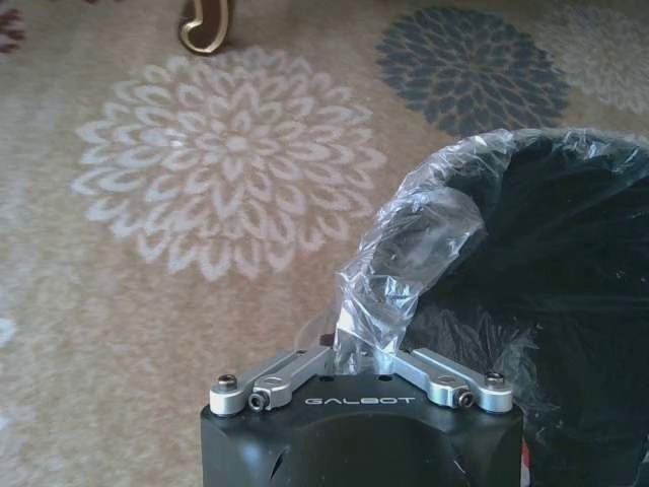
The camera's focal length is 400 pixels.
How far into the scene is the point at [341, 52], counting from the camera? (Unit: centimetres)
73.3 cm.
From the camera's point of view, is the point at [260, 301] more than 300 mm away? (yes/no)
Yes.
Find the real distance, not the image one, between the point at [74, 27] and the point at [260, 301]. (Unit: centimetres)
58.8 cm.
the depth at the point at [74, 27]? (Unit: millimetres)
674 mm.
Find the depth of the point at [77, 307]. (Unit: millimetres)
471 mm.
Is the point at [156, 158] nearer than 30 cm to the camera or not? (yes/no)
No.
